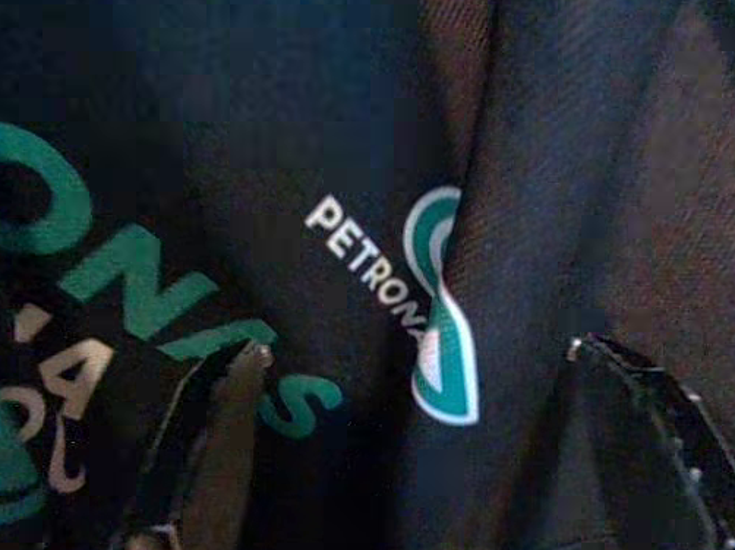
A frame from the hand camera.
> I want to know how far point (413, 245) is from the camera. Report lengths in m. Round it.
0.11 m
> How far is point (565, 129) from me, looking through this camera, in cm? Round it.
8 cm
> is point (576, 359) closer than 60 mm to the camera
no
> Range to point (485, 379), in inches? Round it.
4 in
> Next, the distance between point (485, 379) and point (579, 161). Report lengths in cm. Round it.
4 cm
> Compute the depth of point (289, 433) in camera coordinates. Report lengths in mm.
124 mm
